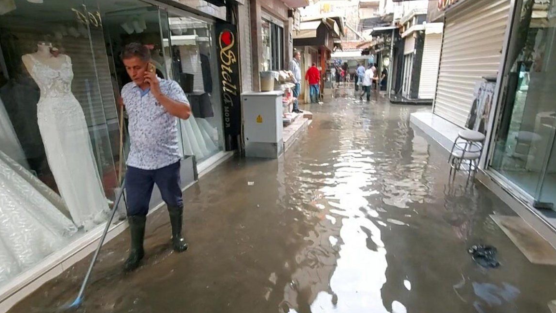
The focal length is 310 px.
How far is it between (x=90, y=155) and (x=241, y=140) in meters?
2.89

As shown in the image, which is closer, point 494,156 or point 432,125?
point 494,156

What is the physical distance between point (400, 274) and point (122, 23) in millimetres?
4563

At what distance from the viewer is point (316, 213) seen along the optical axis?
3.30 metres

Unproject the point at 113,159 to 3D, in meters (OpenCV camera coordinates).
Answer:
(-1.78, 0.03, 3.34)

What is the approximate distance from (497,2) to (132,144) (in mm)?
6121

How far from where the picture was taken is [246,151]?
5506 mm

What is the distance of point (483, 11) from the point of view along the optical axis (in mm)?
5734

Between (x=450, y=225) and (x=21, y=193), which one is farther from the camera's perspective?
(x=450, y=225)

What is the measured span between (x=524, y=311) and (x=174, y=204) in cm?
260

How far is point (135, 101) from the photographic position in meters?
2.32

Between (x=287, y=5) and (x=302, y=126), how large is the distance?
3.25 m

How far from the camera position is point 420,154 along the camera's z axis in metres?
5.45

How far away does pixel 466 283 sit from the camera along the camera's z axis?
7.23ft

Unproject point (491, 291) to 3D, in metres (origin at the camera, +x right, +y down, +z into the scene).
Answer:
(1.48, 0.93, 2.13)

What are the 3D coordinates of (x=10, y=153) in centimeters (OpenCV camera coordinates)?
(-222, -3, 256)

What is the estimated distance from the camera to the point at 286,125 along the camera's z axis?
23.7ft

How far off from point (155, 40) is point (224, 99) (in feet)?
4.95

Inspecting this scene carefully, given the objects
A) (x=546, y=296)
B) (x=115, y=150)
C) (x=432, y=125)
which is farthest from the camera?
(x=432, y=125)

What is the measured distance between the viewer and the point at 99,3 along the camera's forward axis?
3.47 meters

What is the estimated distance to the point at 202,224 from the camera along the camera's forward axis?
3.14 metres

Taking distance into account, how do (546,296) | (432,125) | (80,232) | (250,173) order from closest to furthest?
(546,296)
(80,232)
(250,173)
(432,125)
